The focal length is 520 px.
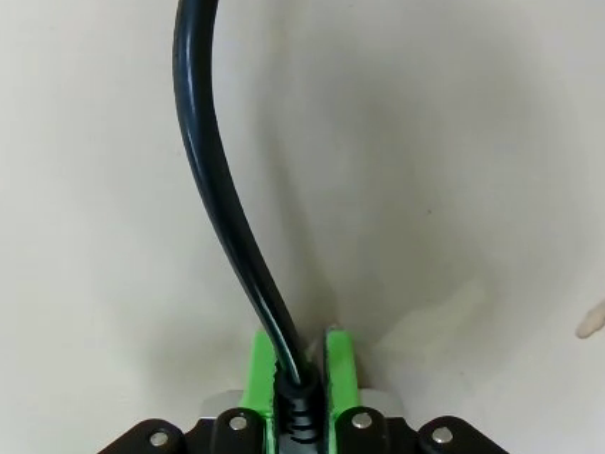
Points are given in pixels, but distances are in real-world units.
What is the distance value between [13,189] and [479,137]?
15.0 centimetres

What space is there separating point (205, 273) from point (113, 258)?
0.032 metres

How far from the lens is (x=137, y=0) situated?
5.41 inches

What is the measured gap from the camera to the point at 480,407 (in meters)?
0.168

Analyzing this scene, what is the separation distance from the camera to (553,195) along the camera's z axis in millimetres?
145

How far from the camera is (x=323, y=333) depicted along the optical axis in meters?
0.163

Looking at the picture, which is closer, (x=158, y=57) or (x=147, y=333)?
(x=158, y=57)

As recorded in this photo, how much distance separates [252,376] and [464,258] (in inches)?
2.88

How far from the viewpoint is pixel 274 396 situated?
0.398 ft

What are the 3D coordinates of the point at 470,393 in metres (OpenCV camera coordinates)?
(0.058, 0.057, 0.166)

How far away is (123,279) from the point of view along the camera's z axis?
0.163 m

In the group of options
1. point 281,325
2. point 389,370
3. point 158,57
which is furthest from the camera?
point 389,370

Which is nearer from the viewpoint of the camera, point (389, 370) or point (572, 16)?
point (572, 16)

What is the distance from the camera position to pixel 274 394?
0.122 meters

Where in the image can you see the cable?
[208, 141]

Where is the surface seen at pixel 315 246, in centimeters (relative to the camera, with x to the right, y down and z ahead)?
(0.4, 0.6, 15.5)

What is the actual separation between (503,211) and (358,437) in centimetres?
8.4

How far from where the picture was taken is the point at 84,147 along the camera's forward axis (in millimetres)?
151
